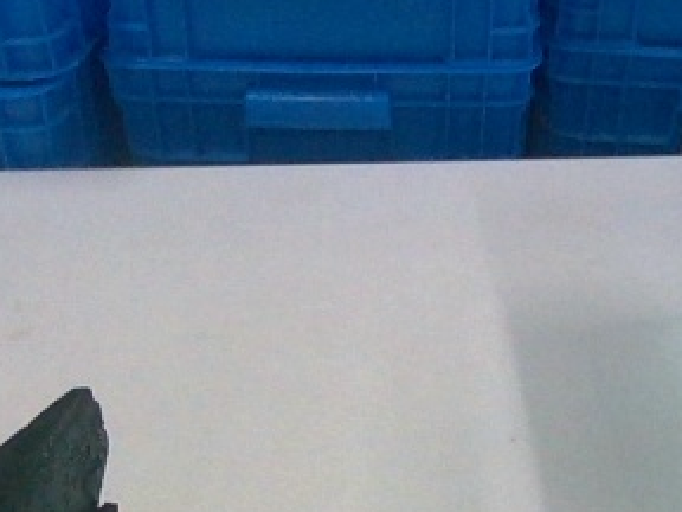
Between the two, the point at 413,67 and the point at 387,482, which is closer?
the point at 387,482

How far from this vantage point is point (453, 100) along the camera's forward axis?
0.680 m

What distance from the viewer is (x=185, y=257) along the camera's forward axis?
22.47 inches

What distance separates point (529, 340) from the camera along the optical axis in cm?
49.1

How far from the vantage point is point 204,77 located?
0.683m

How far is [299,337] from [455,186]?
175 mm

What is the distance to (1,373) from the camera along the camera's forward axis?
49.5 centimetres

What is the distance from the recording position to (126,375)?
48.7 cm

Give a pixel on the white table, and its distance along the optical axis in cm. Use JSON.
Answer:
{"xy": [256, 354], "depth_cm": 49.5}

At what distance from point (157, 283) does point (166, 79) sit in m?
0.195

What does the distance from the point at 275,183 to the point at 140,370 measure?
0.611 ft

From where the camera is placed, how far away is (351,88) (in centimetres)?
67.7

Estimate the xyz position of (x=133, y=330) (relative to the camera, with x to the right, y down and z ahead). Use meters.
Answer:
(-0.108, 0.039, 0.518)

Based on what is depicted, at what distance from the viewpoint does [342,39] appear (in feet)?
2.167

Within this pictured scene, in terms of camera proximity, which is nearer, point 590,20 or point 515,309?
point 515,309

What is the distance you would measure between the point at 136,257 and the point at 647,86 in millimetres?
391

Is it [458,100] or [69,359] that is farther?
[458,100]

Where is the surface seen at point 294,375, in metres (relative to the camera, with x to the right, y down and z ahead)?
(-0.022, 0.059, 0.481)
